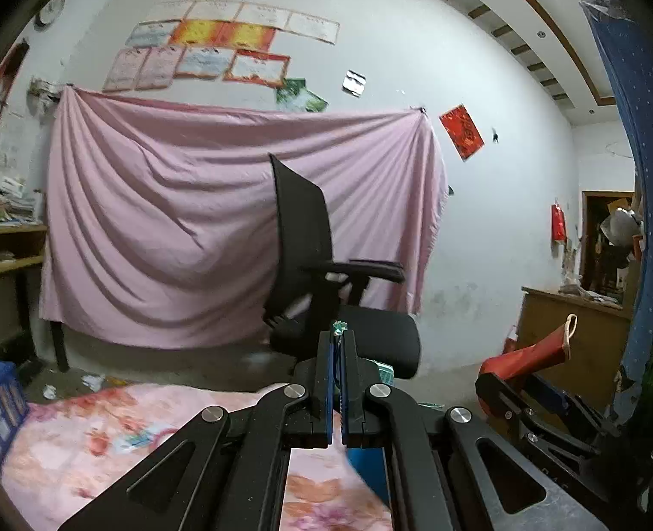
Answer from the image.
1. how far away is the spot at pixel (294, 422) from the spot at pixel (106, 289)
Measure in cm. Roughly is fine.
It's about 111 cm.
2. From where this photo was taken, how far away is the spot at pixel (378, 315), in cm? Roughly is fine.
Roughly 92 cm.
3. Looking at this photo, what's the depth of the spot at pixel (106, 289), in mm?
Close to 765 mm.
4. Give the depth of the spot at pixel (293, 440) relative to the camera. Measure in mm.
Roughly 66 mm from the viewpoint.
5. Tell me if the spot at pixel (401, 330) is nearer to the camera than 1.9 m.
Yes
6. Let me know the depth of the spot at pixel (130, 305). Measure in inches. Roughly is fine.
32 in.
